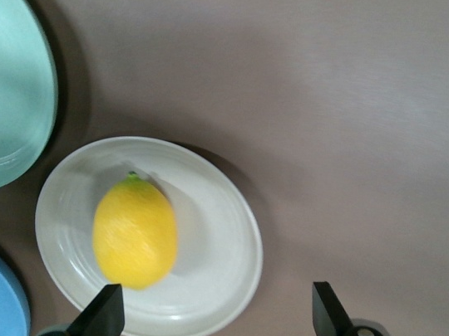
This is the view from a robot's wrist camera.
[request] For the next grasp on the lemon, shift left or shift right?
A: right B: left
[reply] B
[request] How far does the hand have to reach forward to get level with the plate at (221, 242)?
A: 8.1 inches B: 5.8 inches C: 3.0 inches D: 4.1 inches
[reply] D
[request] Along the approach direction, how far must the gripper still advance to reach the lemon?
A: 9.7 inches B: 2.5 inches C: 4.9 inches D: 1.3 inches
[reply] B
